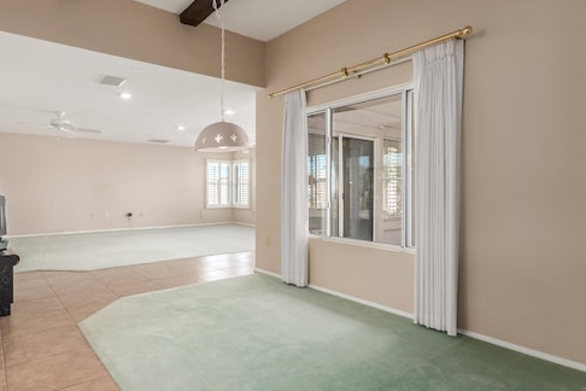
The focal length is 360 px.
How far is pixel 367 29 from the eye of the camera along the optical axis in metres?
3.68

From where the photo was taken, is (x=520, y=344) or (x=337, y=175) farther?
(x=337, y=175)

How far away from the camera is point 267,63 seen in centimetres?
485

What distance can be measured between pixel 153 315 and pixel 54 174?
7.63 m

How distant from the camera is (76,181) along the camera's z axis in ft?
30.3

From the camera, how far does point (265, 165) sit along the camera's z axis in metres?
4.96

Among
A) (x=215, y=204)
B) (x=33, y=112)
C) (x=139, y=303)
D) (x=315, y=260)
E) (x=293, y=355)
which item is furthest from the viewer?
(x=215, y=204)

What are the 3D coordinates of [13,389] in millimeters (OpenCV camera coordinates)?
(-1699, 1177, 2036)

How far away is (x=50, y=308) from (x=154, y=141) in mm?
7495

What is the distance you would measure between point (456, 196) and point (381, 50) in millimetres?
1589

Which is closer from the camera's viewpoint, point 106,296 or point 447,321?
point 447,321

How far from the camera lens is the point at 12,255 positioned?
320cm

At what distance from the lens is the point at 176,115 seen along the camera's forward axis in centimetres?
679

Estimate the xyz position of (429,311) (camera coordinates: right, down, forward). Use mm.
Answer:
(1139, 980, 3170)

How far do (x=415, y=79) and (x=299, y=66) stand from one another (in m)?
1.62

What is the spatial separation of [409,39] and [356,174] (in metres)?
1.53

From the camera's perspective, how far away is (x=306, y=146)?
4395 mm

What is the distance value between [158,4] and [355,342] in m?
3.84

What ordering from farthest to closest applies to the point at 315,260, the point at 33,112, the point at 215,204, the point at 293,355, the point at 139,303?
the point at 215,204 → the point at 33,112 → the point at 315,260 → the point at 139,303 → the point at 293,355

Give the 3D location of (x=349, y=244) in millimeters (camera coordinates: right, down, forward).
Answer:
(597, 532, 4009)

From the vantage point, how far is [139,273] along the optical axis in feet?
16.3

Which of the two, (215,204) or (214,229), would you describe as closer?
(214,229)

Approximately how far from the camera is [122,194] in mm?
10072
